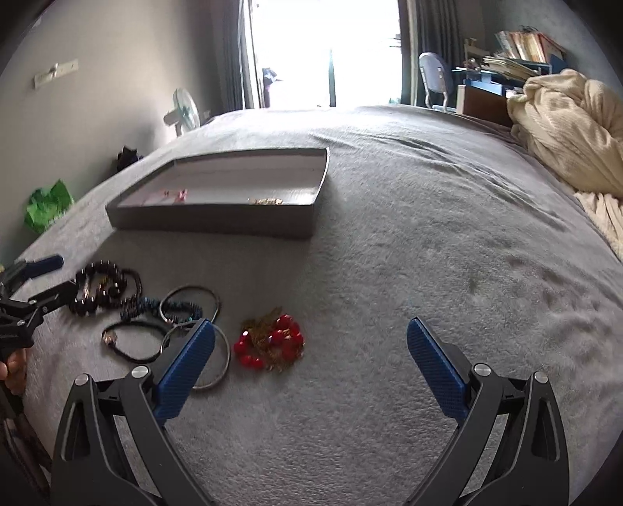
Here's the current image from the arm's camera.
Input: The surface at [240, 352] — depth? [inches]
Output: 5.4 inches
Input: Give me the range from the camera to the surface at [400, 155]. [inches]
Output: 15.9 inches
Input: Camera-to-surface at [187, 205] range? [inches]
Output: 8.5 inches
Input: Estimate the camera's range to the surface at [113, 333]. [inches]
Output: 5.0 inches
